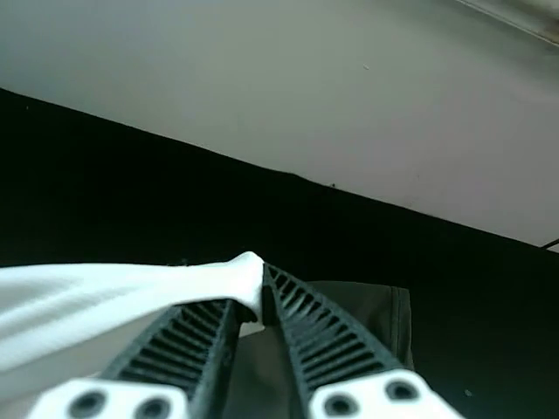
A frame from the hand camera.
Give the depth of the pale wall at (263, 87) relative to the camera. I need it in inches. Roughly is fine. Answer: Depth: 14 in.
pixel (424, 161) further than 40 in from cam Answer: Nope.
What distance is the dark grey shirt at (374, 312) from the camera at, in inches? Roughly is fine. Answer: 14 in, roughly.
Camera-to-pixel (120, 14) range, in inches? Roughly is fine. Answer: Roughly 13 in from the viewpoint.
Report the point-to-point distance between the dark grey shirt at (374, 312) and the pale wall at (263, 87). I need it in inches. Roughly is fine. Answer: 9 in or so.
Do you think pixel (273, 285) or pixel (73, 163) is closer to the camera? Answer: The closer one is pixel (273, 285).
